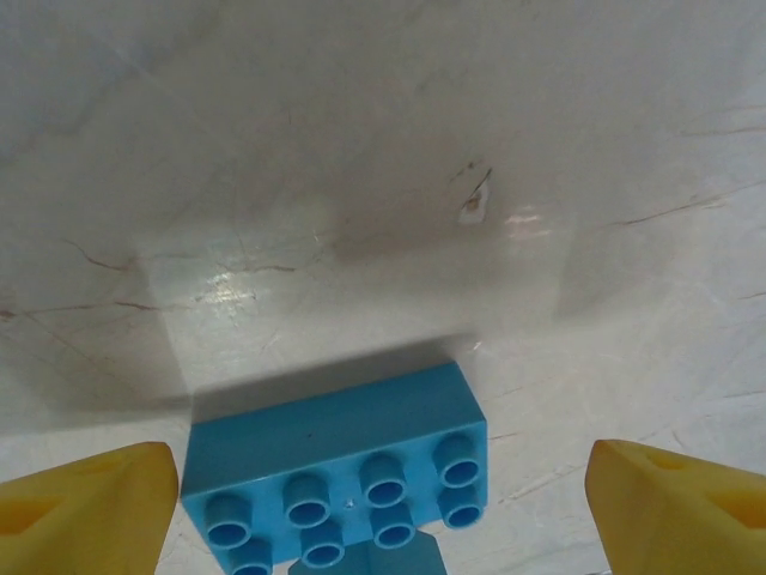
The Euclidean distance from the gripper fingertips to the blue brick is 0.9 centimetres.
